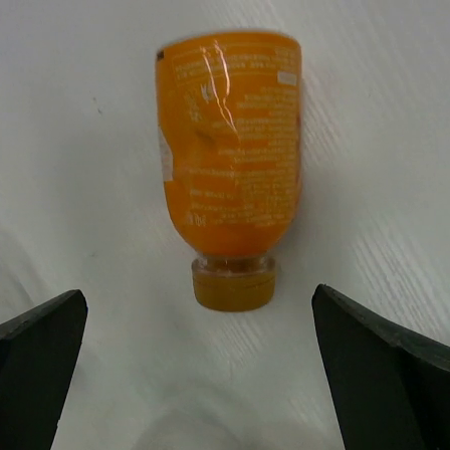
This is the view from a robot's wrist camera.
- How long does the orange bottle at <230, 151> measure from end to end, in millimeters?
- 113 millimeters
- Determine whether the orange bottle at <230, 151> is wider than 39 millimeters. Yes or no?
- Yes
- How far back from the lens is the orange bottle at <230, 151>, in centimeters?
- 15.1 centimeters
